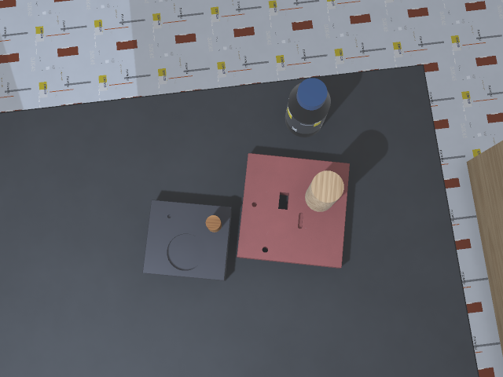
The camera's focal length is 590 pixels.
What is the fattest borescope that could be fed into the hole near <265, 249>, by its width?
About 7 mm
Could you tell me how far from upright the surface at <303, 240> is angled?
About 90 deg
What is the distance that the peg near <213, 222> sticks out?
About 22 mm
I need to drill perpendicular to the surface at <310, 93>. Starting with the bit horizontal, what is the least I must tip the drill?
About 90 deg
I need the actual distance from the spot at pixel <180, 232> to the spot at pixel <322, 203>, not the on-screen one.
About 161 mm
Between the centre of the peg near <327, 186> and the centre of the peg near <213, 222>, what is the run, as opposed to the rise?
About 120 mm
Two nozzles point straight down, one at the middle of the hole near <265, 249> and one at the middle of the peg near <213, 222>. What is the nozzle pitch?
About 61 mm
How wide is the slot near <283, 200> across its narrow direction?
About 10 mm
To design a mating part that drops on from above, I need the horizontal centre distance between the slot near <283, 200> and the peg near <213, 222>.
About 81 mm
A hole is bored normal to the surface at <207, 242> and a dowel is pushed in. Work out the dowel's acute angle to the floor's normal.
About 1 deg
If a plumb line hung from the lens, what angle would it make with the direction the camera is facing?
About 10 deg
